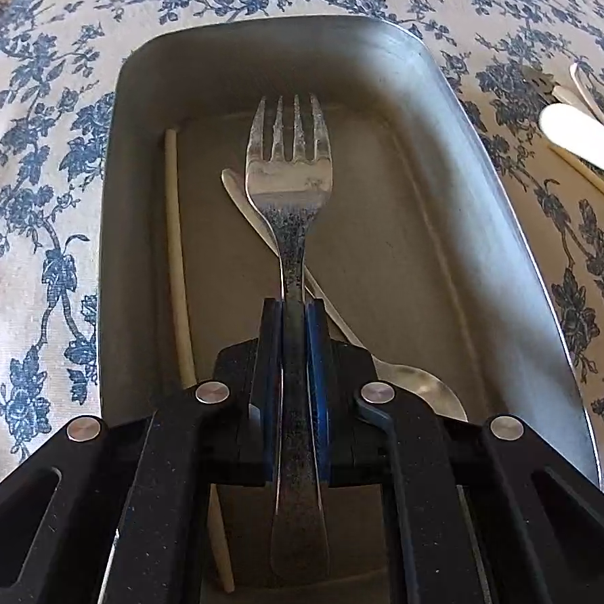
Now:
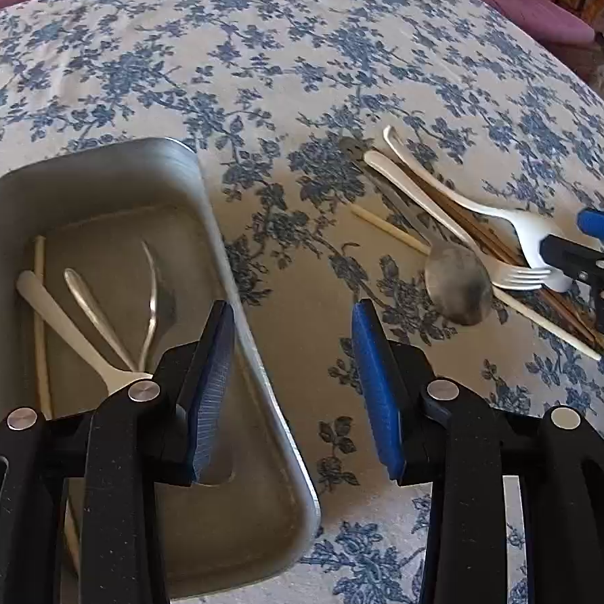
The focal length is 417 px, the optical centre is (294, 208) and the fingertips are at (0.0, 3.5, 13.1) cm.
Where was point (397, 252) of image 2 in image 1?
[593, 198]
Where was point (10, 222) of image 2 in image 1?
[149, 102]
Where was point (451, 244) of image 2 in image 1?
out of view
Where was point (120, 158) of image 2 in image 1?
[314, 35]
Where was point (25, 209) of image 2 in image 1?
[170, 88]
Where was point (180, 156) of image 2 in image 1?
[391, 43]
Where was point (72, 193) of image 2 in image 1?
[235, 75]
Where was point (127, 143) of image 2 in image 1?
[333, 18]
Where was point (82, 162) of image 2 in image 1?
[268, 32]
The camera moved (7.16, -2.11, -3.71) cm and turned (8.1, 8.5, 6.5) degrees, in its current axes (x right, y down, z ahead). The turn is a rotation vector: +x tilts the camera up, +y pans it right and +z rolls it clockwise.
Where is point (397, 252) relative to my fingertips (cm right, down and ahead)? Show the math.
Same point in image 1: (593, 198)
Lens distortion: too large to triangulate
Depth by eye ~ 24.5 cm
Right of the camera ~ 6.2 cm
Down from the camera ~ 2.7 cm
From the fingertips = (right, down, depth) - fingertips = (6.2, 2.7, 24.5) - (0.0, 3.5, 13.1) = (6.2, -0.8, 11.4) cm
Would closing now pinch that exact spot? no
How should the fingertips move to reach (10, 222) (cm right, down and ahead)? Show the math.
Same point in image 1: (149, 102)
Lens distortion: too large to triangulate
Depth by eye ~ 19.3 cm
Right of the camera ~ -15.8 cm
Down from the camera ~ 0.8 cm
From the fingertips = (right, down, depth) - fingertips = (-15.8, 0.8, 19.3) - (0.0, 3.5, 13.1) = (-15.8, -2.7, 6.2) cm
Would closing now pinch that exact spot? no
